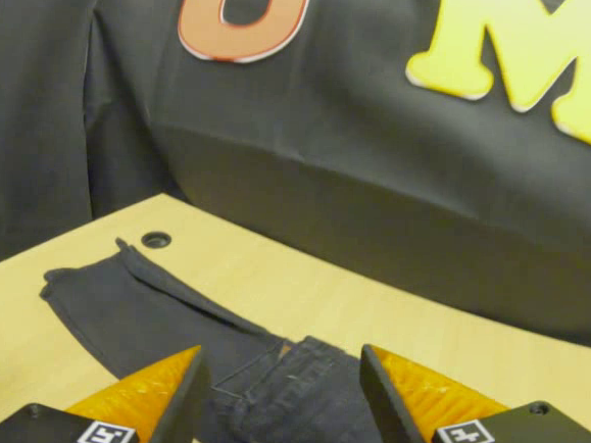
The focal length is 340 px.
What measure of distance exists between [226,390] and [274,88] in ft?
1.528

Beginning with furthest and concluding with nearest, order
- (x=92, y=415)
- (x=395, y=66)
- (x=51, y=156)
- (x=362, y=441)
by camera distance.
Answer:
1. (x=51, y=156)
2. (x=395, y=66)
3. (x=362, y=441)
4. (x=92, y=415)

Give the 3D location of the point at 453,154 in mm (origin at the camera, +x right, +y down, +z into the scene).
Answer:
(216, -103, 397)

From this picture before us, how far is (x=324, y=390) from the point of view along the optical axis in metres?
0.291

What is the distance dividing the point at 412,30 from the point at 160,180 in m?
0.595

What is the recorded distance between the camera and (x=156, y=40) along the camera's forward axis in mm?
497

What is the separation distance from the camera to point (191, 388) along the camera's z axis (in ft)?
0.361

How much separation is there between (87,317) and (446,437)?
0.425 metres

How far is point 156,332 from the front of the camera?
351 millimetres

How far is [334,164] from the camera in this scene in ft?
1.563

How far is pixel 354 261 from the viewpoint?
55.5cm

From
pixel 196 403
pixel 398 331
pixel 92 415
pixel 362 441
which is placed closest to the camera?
pixel 92 415

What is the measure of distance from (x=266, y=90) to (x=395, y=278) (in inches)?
16.21

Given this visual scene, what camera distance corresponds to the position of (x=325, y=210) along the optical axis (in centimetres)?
52.7

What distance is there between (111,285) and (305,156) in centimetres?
36.3

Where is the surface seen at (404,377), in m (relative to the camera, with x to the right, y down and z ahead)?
(0.044, 0.070, 0.111)

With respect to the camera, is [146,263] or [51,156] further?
[51,156]

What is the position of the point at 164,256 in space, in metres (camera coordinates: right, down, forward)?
(-0.219, 0.067, 0.512)

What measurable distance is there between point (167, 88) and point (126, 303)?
1.451ft

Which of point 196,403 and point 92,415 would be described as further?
point 196,403

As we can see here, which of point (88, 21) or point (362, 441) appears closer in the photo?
point (362, 441)

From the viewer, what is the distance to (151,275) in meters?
0.438

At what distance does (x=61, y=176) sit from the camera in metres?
0.560
